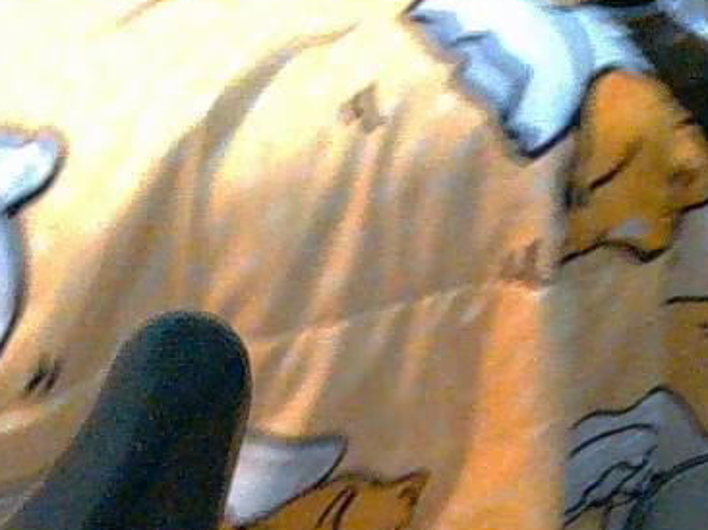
<question>Order point 683,362 and point 500,333 by distance to the camera: which is closest?</question>
<answer>Point 500,333.</answer>
<question>In this picture, how far from the camera is point 146,385? I need it in inches.</question>
<answer>3.4 inches.</answer>
<question>Tell me how far into the scene point 695,279 sits, measured from the camera. I need it in inches.</question>
<answer>22.3 inches.</answer>
<question>In terms of distance from the camera, does point 463,285 exceed point 610,341? Reply YES or NO.</question>
<answer>NO.</answer>
<question>Depth to point 581,302, please. I need it in inches.</question>
<answer>21.0 inches.</answer>
